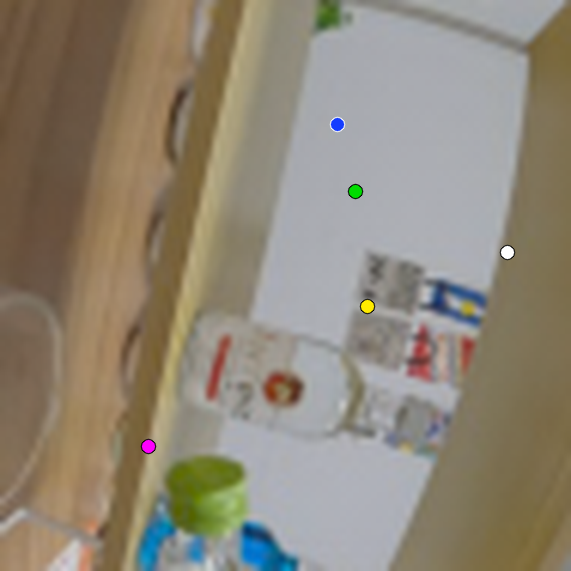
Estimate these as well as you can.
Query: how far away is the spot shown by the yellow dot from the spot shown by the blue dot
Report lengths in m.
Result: 0.70 metres
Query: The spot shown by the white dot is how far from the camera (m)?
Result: 0.33 metres
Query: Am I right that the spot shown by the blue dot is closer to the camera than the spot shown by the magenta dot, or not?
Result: no
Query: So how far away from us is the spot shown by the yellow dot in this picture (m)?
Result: 2.00 metres
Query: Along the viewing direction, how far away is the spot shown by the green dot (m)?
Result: 1.97 metres
